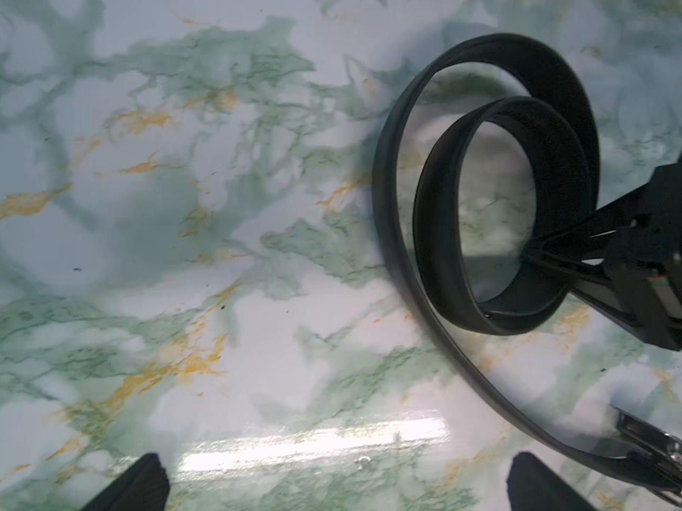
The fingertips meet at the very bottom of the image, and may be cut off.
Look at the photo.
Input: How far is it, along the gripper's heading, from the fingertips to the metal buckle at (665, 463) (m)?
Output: 0.114 m along the approach axis.
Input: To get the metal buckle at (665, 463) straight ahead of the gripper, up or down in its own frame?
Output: You'd move down.
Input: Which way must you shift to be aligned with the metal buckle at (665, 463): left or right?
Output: Right for the metal buckle at (665, 463).
